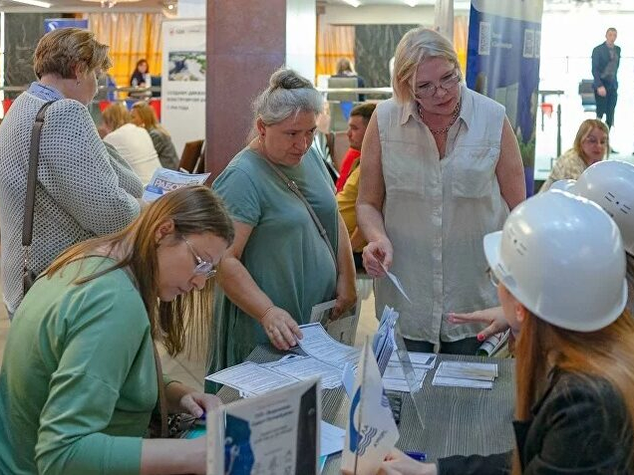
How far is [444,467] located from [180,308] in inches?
29.2

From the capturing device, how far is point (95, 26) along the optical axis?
77.2 ft

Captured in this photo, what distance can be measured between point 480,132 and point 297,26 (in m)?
2.64

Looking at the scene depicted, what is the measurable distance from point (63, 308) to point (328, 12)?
20.6m

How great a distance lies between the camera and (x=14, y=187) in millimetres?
2848

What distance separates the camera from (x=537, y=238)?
1407mm

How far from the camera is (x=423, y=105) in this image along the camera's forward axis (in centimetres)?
269

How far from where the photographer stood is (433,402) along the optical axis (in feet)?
7.17

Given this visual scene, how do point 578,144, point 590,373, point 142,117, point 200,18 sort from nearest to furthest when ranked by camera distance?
point 590,373 < point 578,144 < point 142,117 < point 200,18

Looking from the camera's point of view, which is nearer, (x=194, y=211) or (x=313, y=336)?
(x=194, y=211)

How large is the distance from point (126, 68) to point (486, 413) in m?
22.8

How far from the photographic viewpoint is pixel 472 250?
275 cm

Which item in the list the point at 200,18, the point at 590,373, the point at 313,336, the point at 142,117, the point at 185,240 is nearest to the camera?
the point at 590,373

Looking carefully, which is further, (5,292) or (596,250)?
(5,292)

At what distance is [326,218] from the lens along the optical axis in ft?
8.95

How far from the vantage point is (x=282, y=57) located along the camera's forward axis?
16.2 feet

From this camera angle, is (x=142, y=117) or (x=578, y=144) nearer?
(x=578, y=144)

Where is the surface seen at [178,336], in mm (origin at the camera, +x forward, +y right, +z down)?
(2153, -303, 217)

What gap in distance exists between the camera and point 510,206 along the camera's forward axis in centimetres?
280

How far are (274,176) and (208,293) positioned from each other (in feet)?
2.62

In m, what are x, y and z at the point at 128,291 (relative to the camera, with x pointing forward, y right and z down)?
(1.73, -0.33, 0.09)

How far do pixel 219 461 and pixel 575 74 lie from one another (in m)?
14.8

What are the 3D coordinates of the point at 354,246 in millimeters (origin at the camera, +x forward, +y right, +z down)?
(4661, 178, 43)
